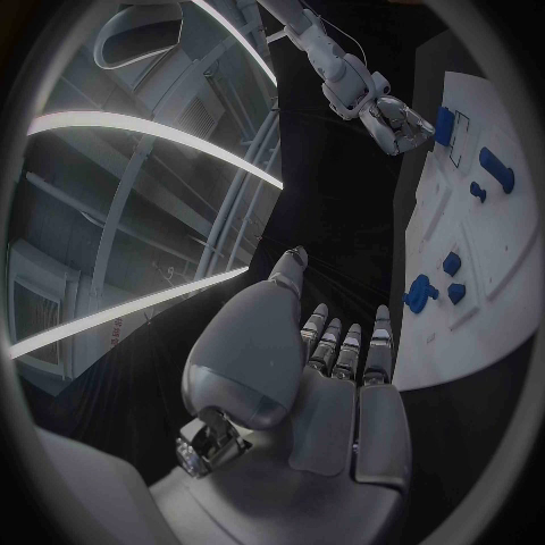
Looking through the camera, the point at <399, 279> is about 283 millimetres away.
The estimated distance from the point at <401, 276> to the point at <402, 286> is 27 millimetres.
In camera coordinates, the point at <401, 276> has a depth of 273 millimetres.
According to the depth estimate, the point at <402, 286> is 256 millimetres from the camera.
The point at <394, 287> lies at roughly 298 millimetres from the camera.
